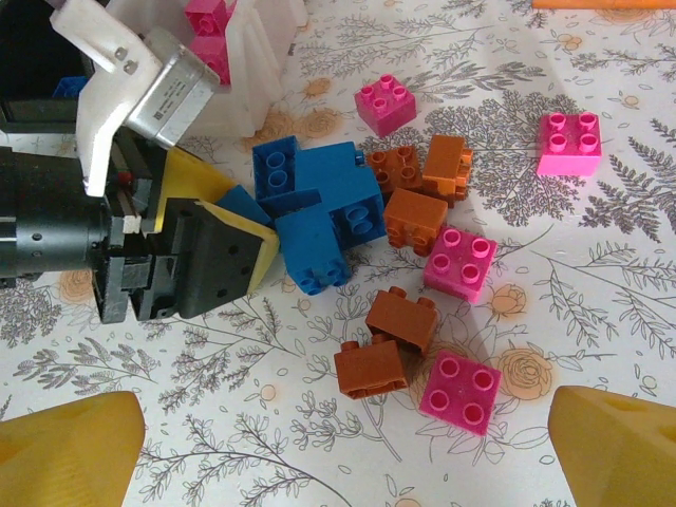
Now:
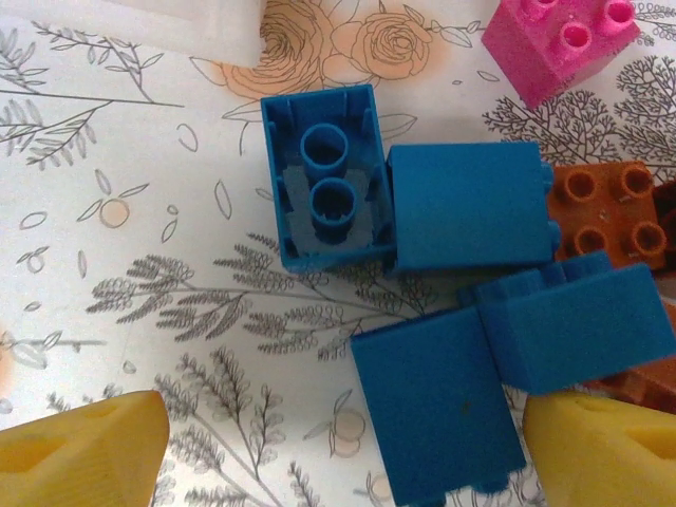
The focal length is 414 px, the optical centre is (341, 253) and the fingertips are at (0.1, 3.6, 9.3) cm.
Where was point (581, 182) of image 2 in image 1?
[378, 155]
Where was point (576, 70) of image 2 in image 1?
[384, 116]
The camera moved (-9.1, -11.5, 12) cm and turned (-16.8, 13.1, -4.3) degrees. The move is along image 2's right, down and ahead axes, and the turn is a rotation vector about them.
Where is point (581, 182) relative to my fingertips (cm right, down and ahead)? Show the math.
Match in image 1: (378, 155)
Lens distortion: small
With the camera's turn undone = (378, 155) rotated by (16.8, -13.1, 4.3) degrees = (294, 12)
Shift in x = 294 - 581 = -287 px
Pixels from centre = 294 - 341 = -47 px
Depth = (focal length * move right - pixels from centre * move ahead) / shift = (414 * (-9.1) - (-47) * 12) / (-287) = (-3767.4 - (-564)) / (-287) = -3203.4 / (-287) = 11.2 cm
Right of the camera = (x - centre x) * depth / focal length = (581 - 341) * 11.2 / 414 = 6.5 cm
Down from the camera = (y - centre y) * depth / focal length = (182 - 253) * 11.2 / 414 = -1.9 cm
Offset = (right, down, depth) - fingertips = (6.5, -1.9, 11.2) - (0.1, 3.6, 9.3) = (6.4, -5.5, 1.9) cm
Between the fingers? no
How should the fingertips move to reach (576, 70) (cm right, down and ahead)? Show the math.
Match in image 1: (384, 116)
Lens distortion: small
With the camera's turn undone = (384, 116) rotated by (16.8, -13.1, 4.3) degrees = (304, -38)
Shift in x = 304 - 576 = -272 px
Pixels from centre = 304 - 341 = -37 px
Depth = (focal length * move right - pixels from centre * move ahead) / shift = (414 * (-9.1) - (-37) * 12) / (-272) = (-3767.4 - (-444)) / (-272) = -3323.4 / (-272) = 12.2 cm
Right of the camera = (x - centre x) * depth / focal length = (576 - 341) * 12.2 / 414 = 6.9 cm
Down from the camera = (y - centre y) * depth / focal length = (70 - 253) * 12.2 / 414 = -5.4 cm
Offset = (right, down, depth) - fingertips = (6.9, -5.4, 12.2) - (0.1, 3.6, 9.3) = (6.8, -9.0, 2.9) cm
Between the fingers? no
